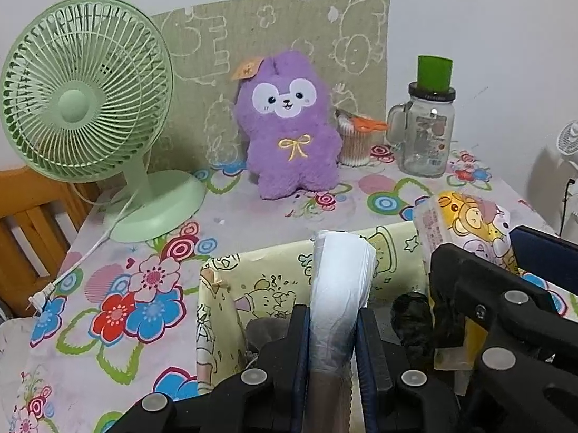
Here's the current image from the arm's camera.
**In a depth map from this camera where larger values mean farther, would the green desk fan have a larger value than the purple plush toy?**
No.

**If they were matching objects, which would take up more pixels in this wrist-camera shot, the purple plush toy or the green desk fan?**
The green desk fan.

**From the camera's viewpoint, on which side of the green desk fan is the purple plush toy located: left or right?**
Right.

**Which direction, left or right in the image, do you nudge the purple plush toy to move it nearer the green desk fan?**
Left.

